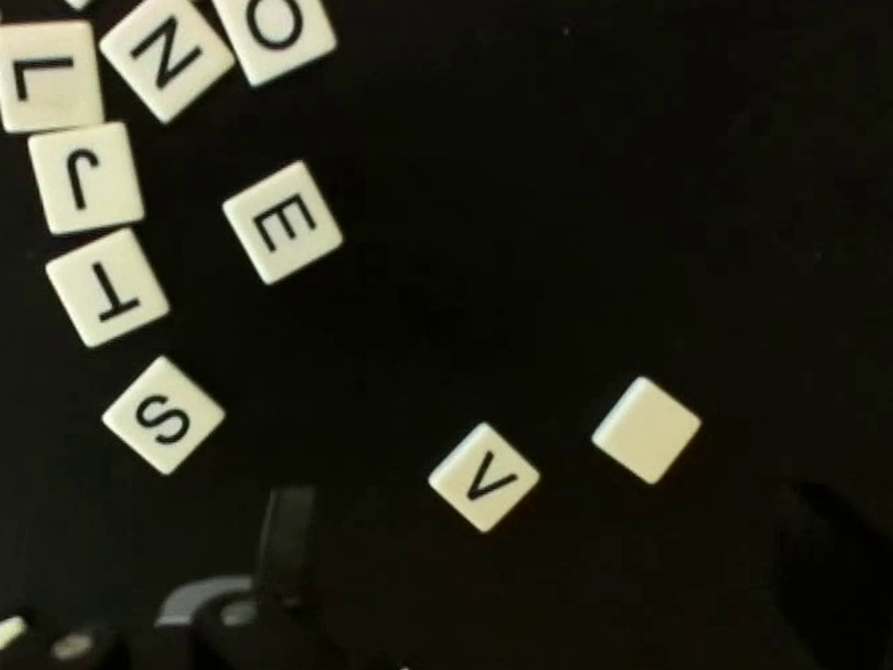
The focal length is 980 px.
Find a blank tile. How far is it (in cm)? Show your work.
Position in the image: (646, 429)
Endpoints: (620, 465), (673, 396)
Apparent size = sqrt((673 - 620)**2 + (465 - 396)**2) = 87 px
Physical size ~ 2.0 cm
Depth = focal length * physical size / apparent size = 980 * 2.0 / 87 = 22.5 cm
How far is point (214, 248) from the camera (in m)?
0.202
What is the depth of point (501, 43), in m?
0.200
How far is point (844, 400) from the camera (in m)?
0.233
